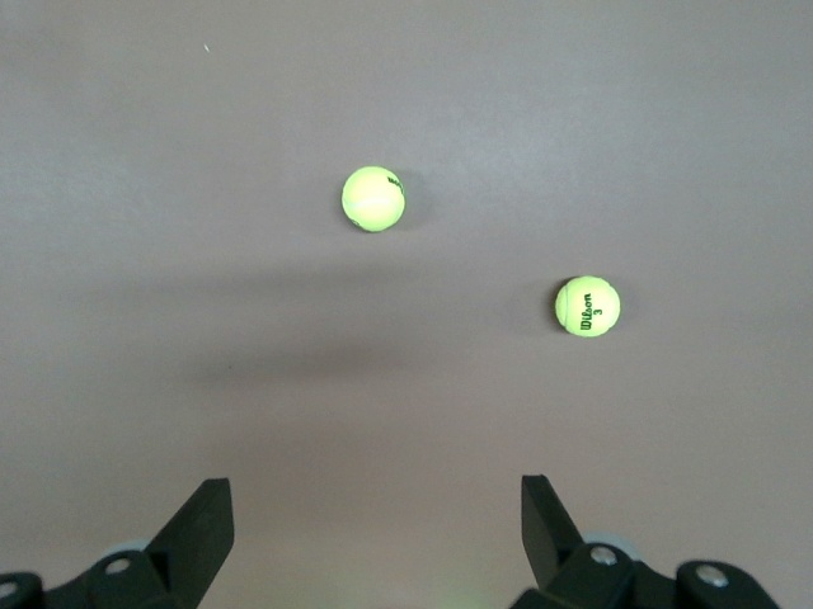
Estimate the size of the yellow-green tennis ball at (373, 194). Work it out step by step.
Physical span ≈ 6.7 cm
Opposite edges: (373, 166), (373, 231)
Apparent span = 231 - 166 = 65 px
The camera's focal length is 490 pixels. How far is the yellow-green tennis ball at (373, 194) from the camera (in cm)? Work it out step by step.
Depth = focal length * physical span / apparent span = 490 * 6.7 / 65 = 50.5 cm
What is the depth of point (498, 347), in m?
0.597
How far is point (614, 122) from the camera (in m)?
0.537
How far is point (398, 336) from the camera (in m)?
0.596
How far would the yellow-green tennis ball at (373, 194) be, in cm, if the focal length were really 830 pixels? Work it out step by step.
Depth = focal length * physical span / apparent span = 830 * 6.7 / 65 = 85.6 cm
